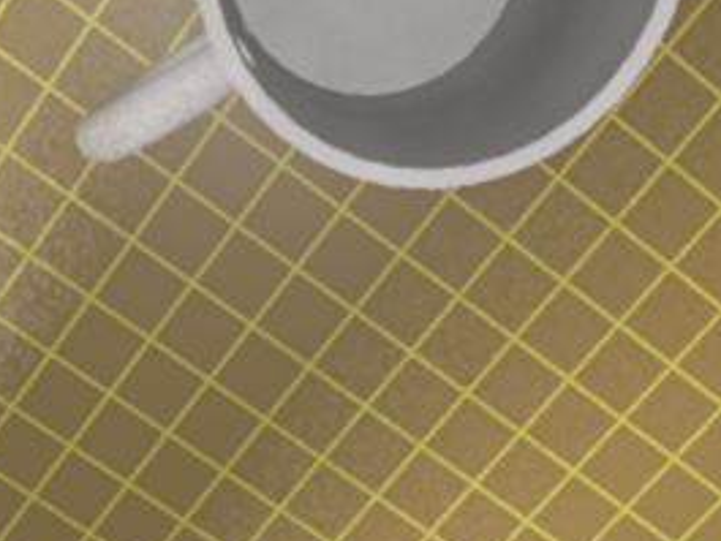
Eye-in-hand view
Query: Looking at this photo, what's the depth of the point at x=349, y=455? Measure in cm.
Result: 33.5
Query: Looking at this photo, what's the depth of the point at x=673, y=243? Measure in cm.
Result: 32.8
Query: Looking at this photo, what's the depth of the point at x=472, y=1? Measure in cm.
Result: 30.3
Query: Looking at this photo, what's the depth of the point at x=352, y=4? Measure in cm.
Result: 30.1
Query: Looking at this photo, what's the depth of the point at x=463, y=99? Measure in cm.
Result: 26.3
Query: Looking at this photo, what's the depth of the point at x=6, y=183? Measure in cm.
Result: 30.8
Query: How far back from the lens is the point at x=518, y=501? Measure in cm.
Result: 34.3
